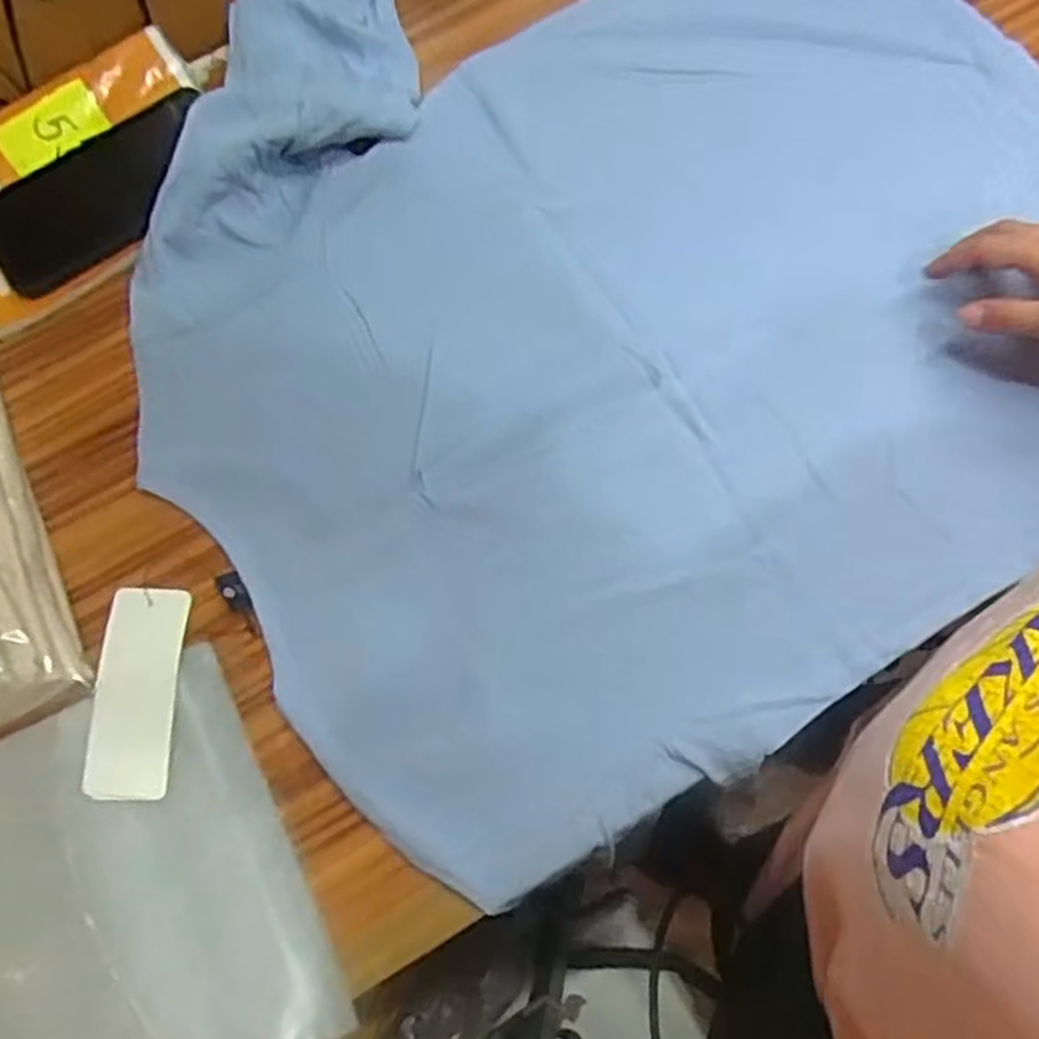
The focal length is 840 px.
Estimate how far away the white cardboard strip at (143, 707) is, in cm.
49.4
